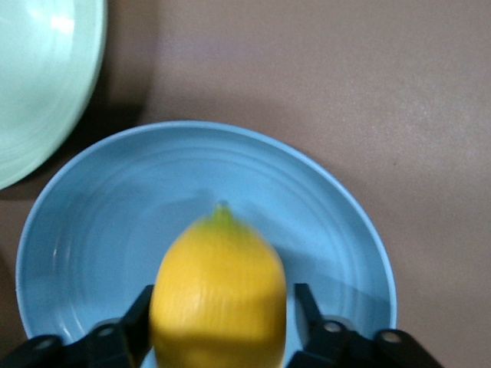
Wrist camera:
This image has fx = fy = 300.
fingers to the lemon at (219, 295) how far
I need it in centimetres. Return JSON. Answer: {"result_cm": 5.5}
